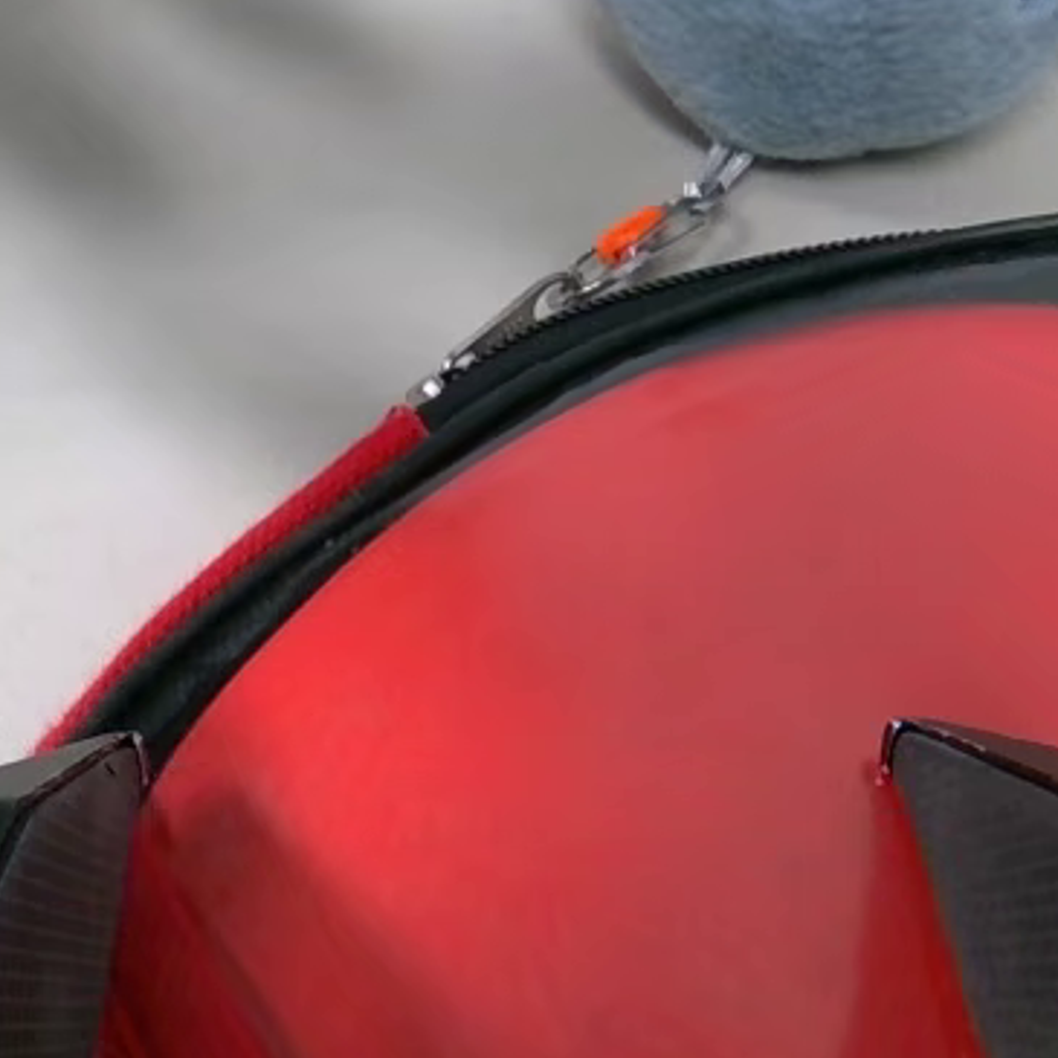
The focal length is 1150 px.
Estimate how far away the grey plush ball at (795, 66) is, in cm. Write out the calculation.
Physical span ≈ 5.4 cm
Edge pixels: (647, 66), (1047, 66)
Span in pixels = 1047 − 647 = 400 px
Distance = focal length × physical span ÷ span in pixels = 1150 × 5.4 ÷ 400 = 15.5 cm
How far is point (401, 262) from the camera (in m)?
0.164
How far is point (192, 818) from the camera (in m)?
0.106
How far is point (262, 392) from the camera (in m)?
0.154
